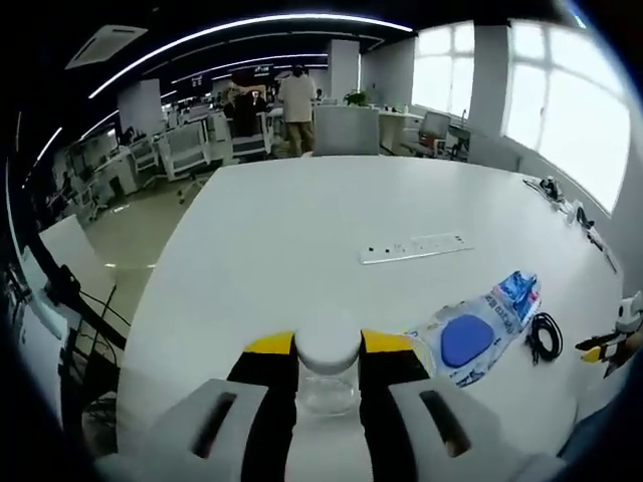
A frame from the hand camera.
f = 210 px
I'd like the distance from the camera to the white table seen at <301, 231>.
about 44.9 cm
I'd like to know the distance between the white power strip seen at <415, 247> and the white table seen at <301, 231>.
about 24.0 cm
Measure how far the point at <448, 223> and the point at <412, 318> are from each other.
about 30.8 cm
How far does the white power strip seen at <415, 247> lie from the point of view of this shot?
about 41.0 cm
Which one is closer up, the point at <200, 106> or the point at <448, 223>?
the point at <448, 223>
